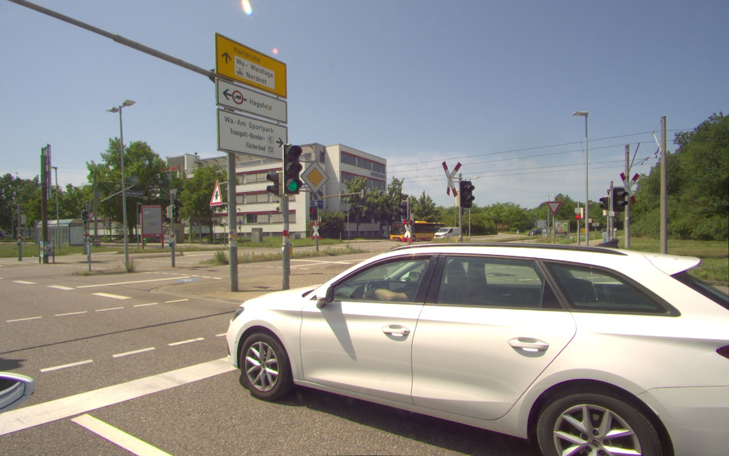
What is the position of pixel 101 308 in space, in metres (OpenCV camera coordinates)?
(-5.69, 1.53, 8.05)

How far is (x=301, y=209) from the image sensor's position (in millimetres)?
56207

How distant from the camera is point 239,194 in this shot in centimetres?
6238

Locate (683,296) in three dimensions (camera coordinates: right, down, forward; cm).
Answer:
(184, 34, 215)

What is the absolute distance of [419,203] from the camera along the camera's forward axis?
74.2 metres

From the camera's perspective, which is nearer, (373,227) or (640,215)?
(640,215)

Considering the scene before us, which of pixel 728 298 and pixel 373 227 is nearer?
pixel 728 298

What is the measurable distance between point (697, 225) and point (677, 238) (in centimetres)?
194

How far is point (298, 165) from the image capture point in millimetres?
9002

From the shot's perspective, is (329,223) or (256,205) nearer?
(329,223)

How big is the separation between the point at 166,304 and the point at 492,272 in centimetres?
814

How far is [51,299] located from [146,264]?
458 inches

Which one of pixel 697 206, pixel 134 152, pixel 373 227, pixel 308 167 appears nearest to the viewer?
pixel 308 167

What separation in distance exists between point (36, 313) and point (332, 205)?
54699mm

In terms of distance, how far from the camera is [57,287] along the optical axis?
11.3 metres

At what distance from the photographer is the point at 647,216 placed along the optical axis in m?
40.1

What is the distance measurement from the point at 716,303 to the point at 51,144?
1142 inches

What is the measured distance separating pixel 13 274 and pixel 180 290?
10334 mm

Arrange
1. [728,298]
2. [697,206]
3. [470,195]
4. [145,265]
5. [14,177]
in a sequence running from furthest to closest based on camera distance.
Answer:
[14,177]
[697,206]
[145,265]
[470,195]
[728,298]

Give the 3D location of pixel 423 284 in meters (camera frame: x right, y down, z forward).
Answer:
(0.51, 0.42, 3.24)

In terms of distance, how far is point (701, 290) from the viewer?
2.15 meters

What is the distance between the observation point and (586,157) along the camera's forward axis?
1769 cm

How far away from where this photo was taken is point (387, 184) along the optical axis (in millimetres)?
75309
